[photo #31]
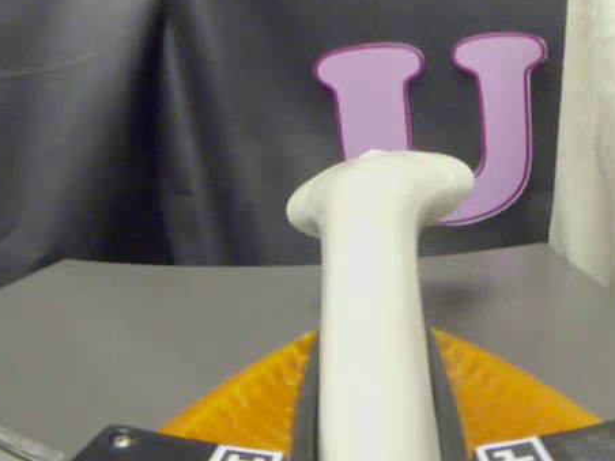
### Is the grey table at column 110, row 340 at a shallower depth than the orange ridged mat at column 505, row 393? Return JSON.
{"estimate": false}

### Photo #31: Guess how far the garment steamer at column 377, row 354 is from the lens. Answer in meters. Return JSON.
{"estimate_m": 0.121}

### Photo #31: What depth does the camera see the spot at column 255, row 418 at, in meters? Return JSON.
{"estimate_m": 0.103}

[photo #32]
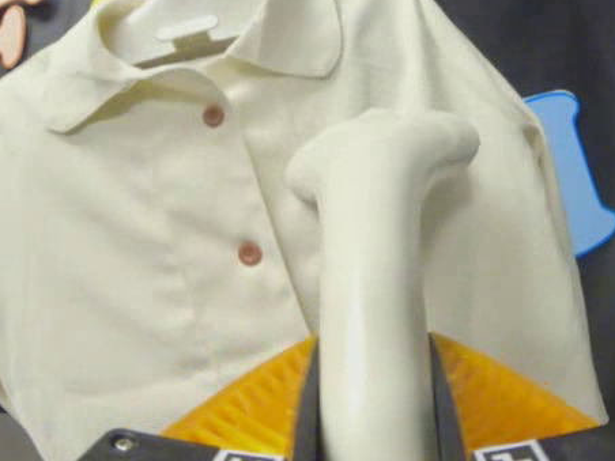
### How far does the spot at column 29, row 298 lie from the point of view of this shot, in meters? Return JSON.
{"estimate_m": 0.256}

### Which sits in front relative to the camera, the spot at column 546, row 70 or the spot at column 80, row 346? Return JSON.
{"estimate": "spot at column 80, row 346"}

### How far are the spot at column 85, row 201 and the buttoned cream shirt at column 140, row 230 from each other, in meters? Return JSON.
{"estimate_m": 0.046}

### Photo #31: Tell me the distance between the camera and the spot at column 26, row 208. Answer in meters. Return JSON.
{"estimate_m": 0.431}

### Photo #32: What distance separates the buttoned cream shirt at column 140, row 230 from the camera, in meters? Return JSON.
{"estimate_m": 0.265}

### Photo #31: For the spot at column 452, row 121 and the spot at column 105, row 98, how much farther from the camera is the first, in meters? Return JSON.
{"estimate_m": 0.074}

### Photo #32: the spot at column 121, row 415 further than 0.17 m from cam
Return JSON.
{"estimate": true}

